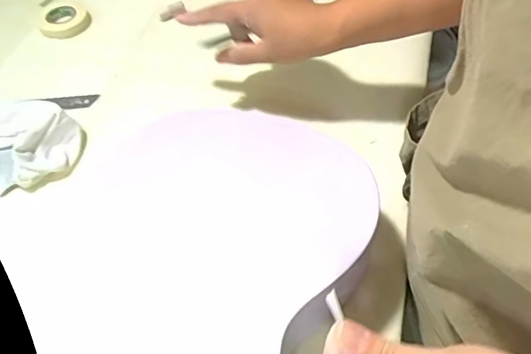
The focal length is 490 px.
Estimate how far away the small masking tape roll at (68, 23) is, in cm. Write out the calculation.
Edge pixels: (38, 27), (91, 16)
Actual size ≈ 6.3 cm
Apparent size = √((91 - 38)² + (27 - 16)²) = 54 px
Depth = focal length · actual size / apparent size = 490 · 6.3 / 54 = 57.2 cm
